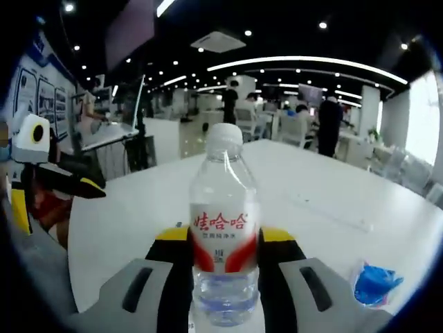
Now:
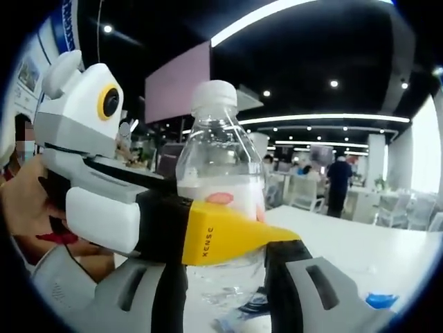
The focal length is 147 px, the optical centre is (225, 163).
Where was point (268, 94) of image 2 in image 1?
[249, 33]
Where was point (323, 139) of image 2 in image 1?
[314, 83]
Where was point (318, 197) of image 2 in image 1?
[307, 138]
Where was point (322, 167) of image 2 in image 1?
[312, 109]
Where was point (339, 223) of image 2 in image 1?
[327, 161]
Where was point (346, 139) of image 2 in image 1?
[338, 86]
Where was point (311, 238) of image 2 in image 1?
[291, 172]
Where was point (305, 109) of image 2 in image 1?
[293, 51]
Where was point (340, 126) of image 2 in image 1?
[332, 72]
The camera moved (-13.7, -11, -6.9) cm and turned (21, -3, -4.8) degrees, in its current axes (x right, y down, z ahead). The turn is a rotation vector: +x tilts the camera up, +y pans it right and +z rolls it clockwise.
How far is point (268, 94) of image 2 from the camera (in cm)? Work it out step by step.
In image 1: (249, 33)
Lens distortion: too large to triangulate
Depth by eye ≈ 283.8 cm
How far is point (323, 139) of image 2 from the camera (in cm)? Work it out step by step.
In image 1: (314, 83)
Lens distortion: too large to triangulate
Depth by eye ≈ 529.8 cm
